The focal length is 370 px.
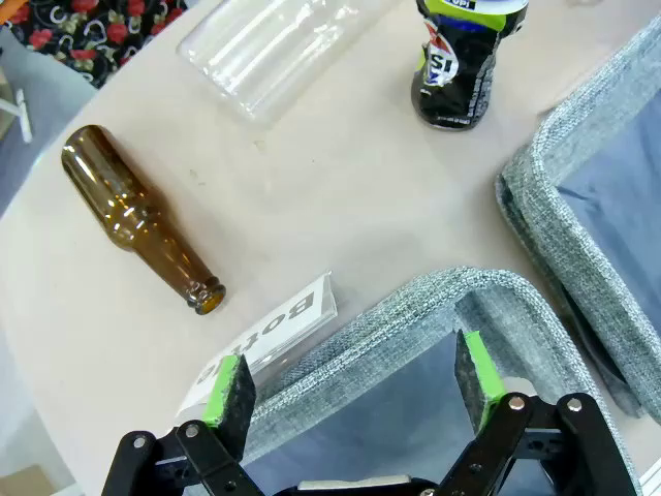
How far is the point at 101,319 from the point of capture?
0.925 feet

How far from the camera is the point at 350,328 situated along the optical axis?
0.24m

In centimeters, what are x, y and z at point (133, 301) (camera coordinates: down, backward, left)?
(3.9, -27.7, 16.1)

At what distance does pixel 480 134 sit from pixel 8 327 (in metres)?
0.51

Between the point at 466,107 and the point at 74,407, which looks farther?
the point at 74,407

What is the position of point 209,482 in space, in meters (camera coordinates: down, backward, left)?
(0.053, -0.073, 0.028)

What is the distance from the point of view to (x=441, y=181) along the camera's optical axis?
246 mm

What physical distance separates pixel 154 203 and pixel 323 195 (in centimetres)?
12.2

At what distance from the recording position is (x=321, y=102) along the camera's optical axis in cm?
26.5

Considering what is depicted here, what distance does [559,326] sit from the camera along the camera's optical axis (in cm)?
15.3

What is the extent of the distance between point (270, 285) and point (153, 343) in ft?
0.36

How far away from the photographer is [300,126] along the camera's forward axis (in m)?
0.27

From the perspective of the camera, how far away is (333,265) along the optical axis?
0.25 meters

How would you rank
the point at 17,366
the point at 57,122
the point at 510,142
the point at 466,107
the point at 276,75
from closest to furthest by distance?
the point at 466,107
the point at 510,142
the point at 276,75
the point at 17,366
the point at 57,122

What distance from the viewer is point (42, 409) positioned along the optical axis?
29.2 cm

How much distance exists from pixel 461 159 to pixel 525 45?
12.3 cm

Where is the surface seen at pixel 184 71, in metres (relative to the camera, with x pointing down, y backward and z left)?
(-0.161, -0.288, 0.129)

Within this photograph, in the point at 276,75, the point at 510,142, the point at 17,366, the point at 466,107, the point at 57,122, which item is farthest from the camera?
the point at 57,122

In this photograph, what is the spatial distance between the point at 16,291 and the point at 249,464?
1.032 ft

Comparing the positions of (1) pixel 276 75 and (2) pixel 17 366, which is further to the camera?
(2) pixel 17 366

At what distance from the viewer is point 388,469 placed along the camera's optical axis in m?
0.23

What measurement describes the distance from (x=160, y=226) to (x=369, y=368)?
17.0 centimetres

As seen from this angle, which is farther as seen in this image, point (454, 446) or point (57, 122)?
point (57, 122)
